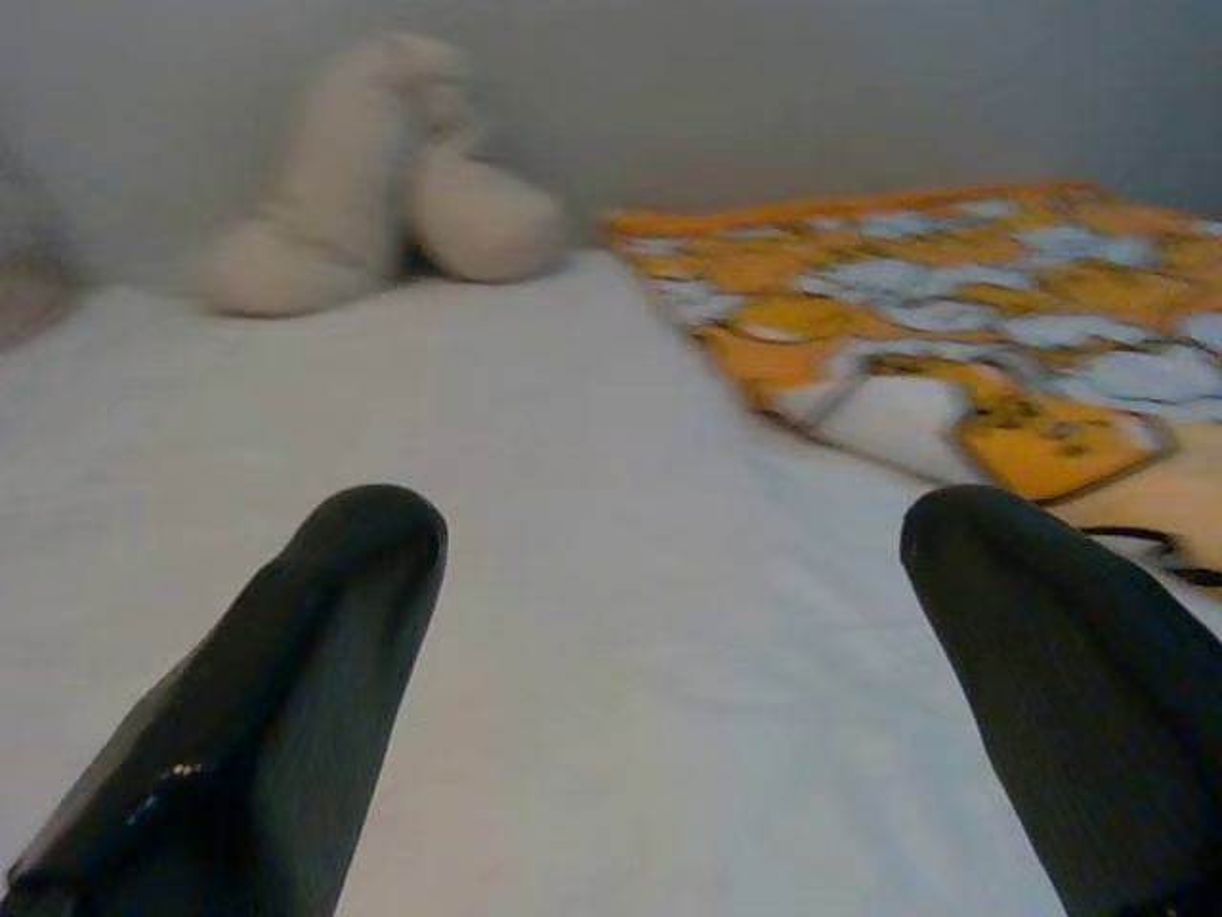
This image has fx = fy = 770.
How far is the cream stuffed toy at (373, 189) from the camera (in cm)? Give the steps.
True size ≈ 26.7 cm
Opposite edges: (352, 53), (389, 285)
Size in pixels = √((389 − 352)² + (285 − 53)²) = 235 px
Depth = focal length × true size ÷ size in pixels = 770 × 26.7 ÷ 235 = 87.5 cm
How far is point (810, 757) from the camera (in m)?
0.311
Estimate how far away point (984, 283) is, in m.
0.814
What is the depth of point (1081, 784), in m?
0.072
